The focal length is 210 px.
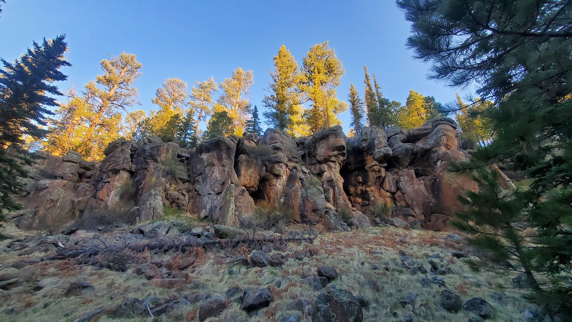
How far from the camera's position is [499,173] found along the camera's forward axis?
3.35m

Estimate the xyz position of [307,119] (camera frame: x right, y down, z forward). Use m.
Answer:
(2.50, -4.73, 24.70)

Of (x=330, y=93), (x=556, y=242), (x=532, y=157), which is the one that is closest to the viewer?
(x=556, y=242)

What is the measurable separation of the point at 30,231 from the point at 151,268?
12273 mm

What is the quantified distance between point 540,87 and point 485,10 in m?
1.77

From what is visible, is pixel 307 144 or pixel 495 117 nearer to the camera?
pixel 495 117

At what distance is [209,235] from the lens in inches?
339

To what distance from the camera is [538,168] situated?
306 centimetres

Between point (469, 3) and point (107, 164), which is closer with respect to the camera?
point (469, 3)

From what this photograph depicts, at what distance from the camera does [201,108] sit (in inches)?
1073

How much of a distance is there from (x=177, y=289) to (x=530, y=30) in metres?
7.93

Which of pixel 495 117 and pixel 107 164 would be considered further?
pixel 107 164

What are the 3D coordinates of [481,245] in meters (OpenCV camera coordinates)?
(2.92, 1.27, 3.20)

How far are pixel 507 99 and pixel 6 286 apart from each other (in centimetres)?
1021

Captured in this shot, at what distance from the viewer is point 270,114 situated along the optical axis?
24.3 meters

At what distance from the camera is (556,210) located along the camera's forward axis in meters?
2.30

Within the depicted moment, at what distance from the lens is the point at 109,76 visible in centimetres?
2312

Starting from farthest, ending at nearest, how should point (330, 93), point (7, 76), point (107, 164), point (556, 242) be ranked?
point (330, 93) > point (107, 164) > point (7, 76) > point (556, 242)

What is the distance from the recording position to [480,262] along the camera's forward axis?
11.4 feet

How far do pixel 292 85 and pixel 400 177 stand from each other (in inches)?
593

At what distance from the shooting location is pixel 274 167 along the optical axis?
16281mm

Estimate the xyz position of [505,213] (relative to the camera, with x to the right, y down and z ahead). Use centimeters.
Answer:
(332, 80, 324)

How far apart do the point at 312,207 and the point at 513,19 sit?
1189 cm
